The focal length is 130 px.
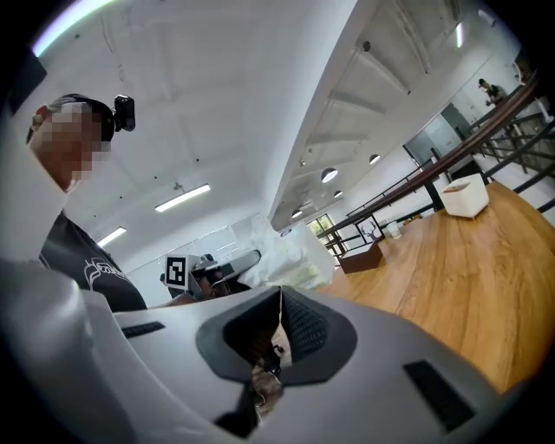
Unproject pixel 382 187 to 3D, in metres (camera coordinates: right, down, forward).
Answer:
(4.813, -1.576, 4.990)

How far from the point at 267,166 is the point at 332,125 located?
2.92 metres

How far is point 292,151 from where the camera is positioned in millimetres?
1798

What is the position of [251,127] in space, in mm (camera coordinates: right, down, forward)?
(-618, -2116, 2535)

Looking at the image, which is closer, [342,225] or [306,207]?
[342,225]

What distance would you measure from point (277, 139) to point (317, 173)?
3.94 metres

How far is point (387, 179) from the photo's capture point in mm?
4693

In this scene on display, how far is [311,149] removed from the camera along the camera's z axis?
4002mm

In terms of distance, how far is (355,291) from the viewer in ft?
1.56

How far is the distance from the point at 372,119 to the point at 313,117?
488.2cm

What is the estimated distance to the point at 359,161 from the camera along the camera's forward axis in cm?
549.4

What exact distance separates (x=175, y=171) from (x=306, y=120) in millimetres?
3177

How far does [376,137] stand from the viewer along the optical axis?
4.22 metres

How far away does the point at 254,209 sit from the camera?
414.9cm

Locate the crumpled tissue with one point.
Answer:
[290, 256]

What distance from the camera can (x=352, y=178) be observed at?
20.673ft

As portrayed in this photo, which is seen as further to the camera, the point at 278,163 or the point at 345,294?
the point at 278,163

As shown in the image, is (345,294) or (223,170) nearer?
(345,294)
